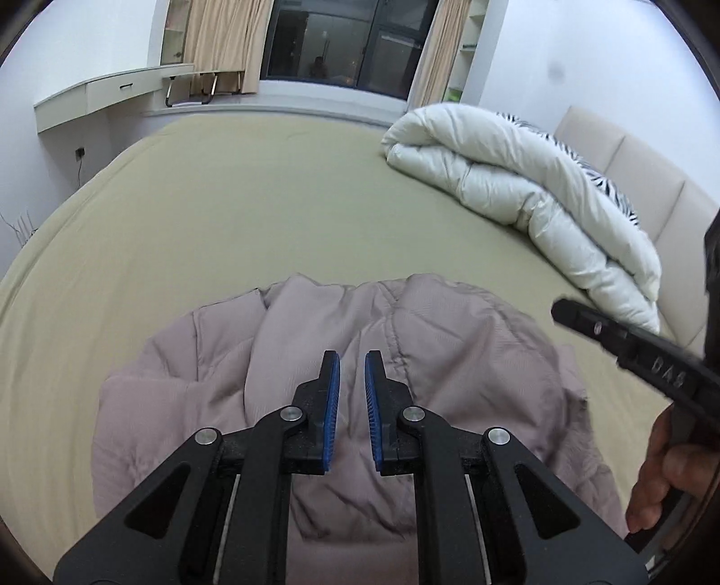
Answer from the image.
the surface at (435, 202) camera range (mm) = 592
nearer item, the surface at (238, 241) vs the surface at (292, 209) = surface at (238, 241)
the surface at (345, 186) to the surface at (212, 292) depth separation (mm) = 274
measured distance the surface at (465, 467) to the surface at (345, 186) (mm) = 545
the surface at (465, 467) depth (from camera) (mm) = 67
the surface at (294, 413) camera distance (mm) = 75
